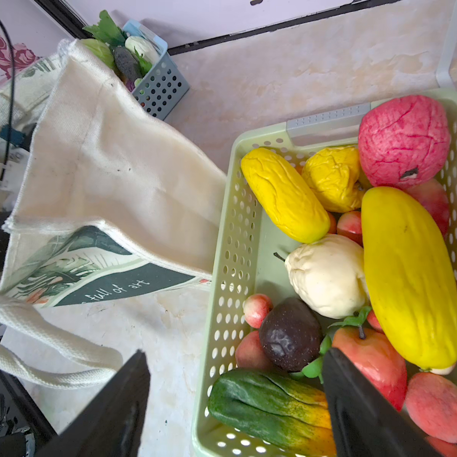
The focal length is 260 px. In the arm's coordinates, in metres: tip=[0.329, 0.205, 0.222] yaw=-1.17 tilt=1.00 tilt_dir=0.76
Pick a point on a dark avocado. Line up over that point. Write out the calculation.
Dark avocado: at (290, 332)
Spot straight below the gripper: (331, 350)
Gap right in the image ≈ -0.021 m
Gap up in the image ≈ 0.015 m
Image right, in the arm's axes = (cos(yaw), sin(yaw)) = (cos(-1.17), sin(-1.17)) = (0.390, -0.921)
Image up, in the arm's axes = (-sin(yaw), cos(yaw)) = (0.921, 0.390)
Move = gap right × image right + gap up × image up = -0.021 × (0.390, -0.921) + 0.015 × (0.921, 0.390) = (0.006, 0.025) m
Goal = tip + move = (0.329, 0.205) + (0.006, 0.025) = (0.335, 0.230) m
Distance to move = √(0.006² + 0.025²) = 0.026 m
Lined up to begin with (within 0.02 m)? 0.026 ≥ 0.02, so no
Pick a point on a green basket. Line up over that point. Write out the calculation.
Green basket: at (249, 270)
Spot straight below the gripper: (331, 350)
Gap right in the image ≈ -0.077 m
Gap up in the image ≈ 0.083 m
Image right, in the arm's axes = (cos(yaw), sin(yaw)) = (cos(-1.17), sin(-1.17)) = (0.390, -0.921)
Image up, in the arm's axes = (-sin(yaw), cos(yaw)) = (0.921, 0.390)
Move = gap right × image right + gap up × image up = -0.077 × (0.390, -0.921) + 0.083 × (0.921, 0.390) = (0.046, 0.103) m
Goal = tip + move = (0.329, 0.205) + (0.046, 0.103) = (0.375, 0.308) m
Distance to move = √(0.046² + 0.103²) = 0.113 m
Lined up to begin with (within 0.02 m)? 0.113 ≥ 0.02, so no
